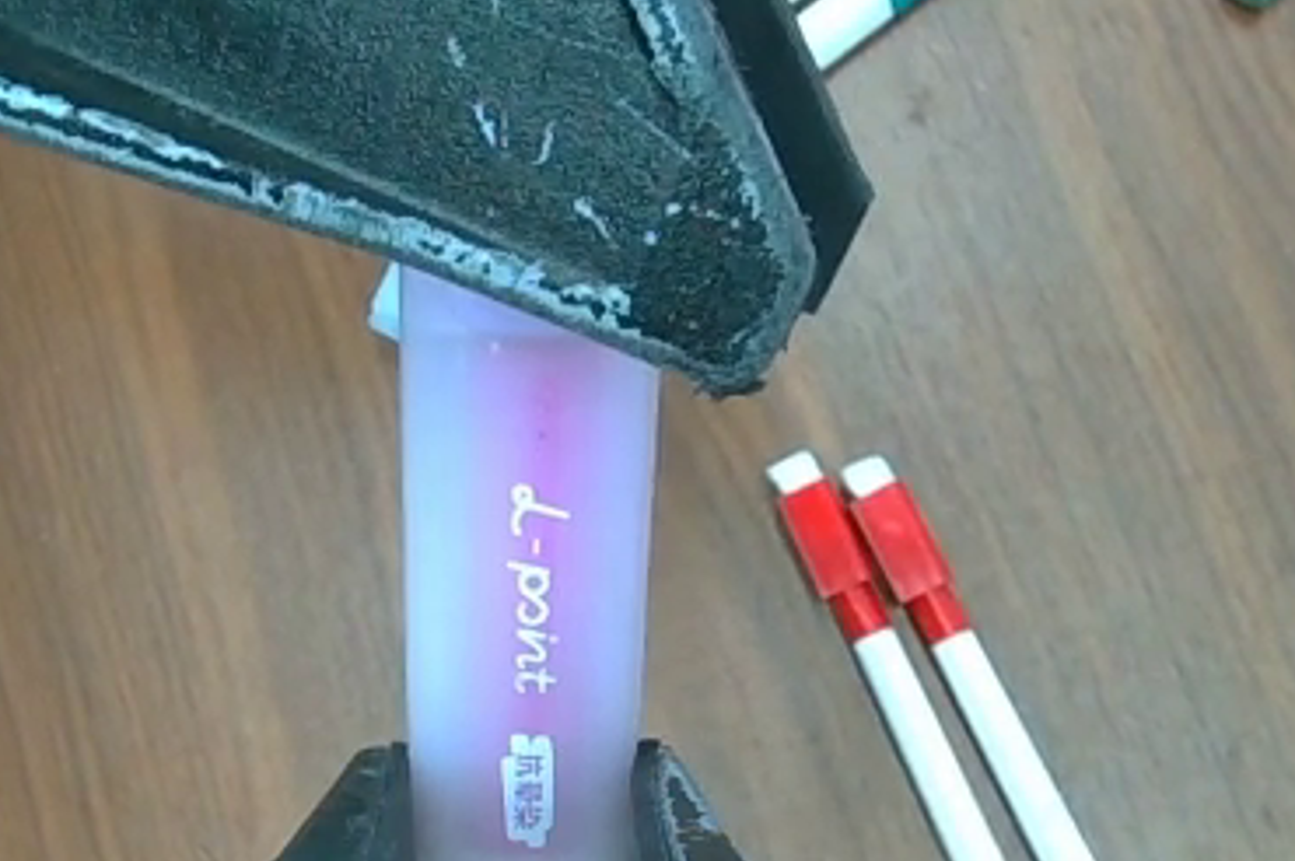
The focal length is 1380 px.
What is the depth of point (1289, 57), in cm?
28.4
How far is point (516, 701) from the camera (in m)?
0.132
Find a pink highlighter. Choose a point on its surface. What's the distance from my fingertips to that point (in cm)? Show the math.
Where the fingertips would meet: at (522, 782), depth ≈ 14.9 cm
Pink highlighter: at (526, 421), depth ≈ 12.2 cm
Forward = object depth - fingertip depth = 12.2 - 14.9 = -2.7 cm
Right of the fingertips ≈ 0.1 cm
Down from the fingertips ≈ -3.5 cm
Straight-line distance = √(forward² + right² + down²) = √((-2.7)² + 0.1² + (-3.5)²) = 4.4 cm
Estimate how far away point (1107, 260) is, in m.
0.288
